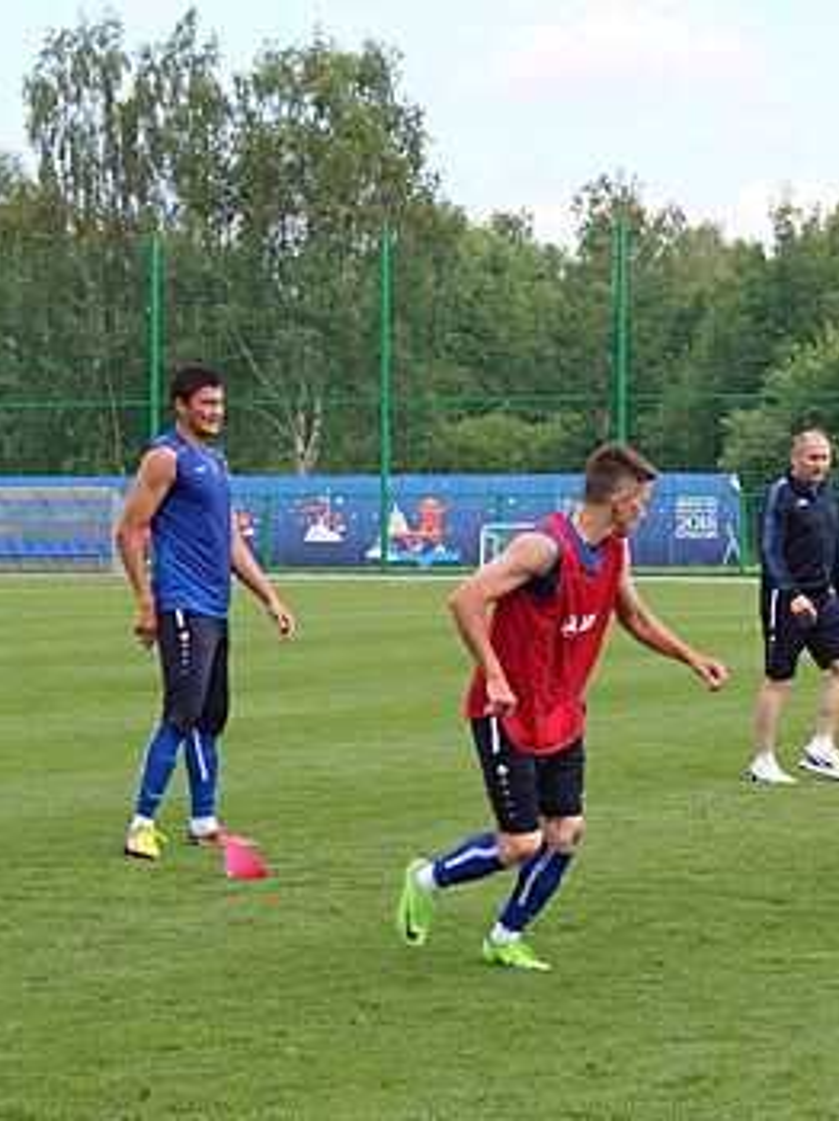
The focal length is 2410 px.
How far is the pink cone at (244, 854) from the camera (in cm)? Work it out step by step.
Edge pixels: (217, 831), (266, 877)
True size ≈ 26.7 cm
Size in pixels = √((266 − 217)² + (877 − 831)²) = 67 px
Depth = focal length × true size ÷ size in pixels = 2410 × 26.7 ÷ 67 = 960.4 cm
